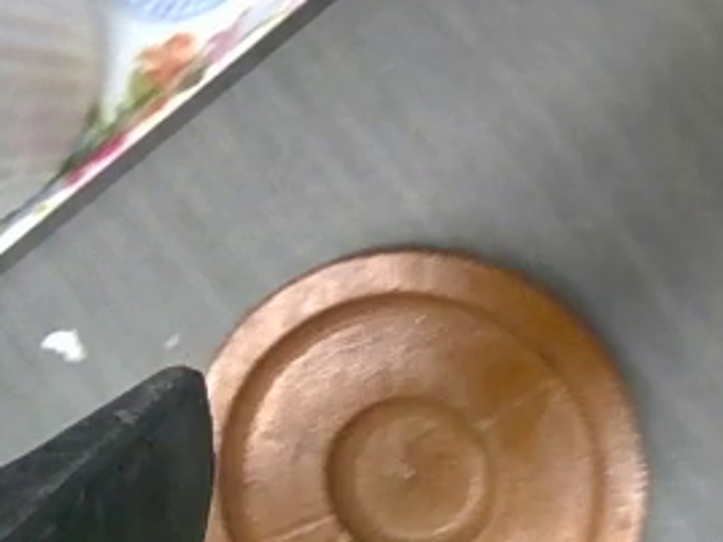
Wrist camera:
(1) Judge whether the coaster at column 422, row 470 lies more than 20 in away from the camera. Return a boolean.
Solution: False
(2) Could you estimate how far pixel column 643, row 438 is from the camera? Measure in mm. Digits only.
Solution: 273
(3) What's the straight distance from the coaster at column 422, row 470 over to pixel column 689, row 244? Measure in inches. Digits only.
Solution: 3
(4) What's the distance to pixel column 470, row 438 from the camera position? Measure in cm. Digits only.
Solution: 27
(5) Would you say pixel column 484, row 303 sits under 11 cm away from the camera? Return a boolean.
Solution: False
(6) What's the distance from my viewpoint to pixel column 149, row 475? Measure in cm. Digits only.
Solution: 13
